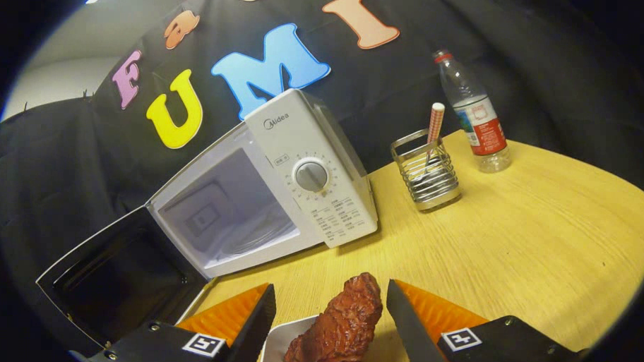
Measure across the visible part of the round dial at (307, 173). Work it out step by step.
True size ≈ 4.2 cm
Endpoints: (294, 169), (327, 180)
Size in pixels = √((327 − 294)² + (180 − 169)²) = 35 px
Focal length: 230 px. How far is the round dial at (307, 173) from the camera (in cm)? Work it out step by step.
Distance from the camera = focal length × true size ÷ size in pixels = 230 × 4.2 ÷ 35 = 27.6 cm
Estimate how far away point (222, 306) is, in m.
0.101
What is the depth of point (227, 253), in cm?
42.4
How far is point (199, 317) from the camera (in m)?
0.087
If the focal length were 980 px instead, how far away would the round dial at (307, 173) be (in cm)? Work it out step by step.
Distance from the camera = focal length × true size ÷ size in pixels = 980 × 4.2 ÷ 35 = 117.6 cm
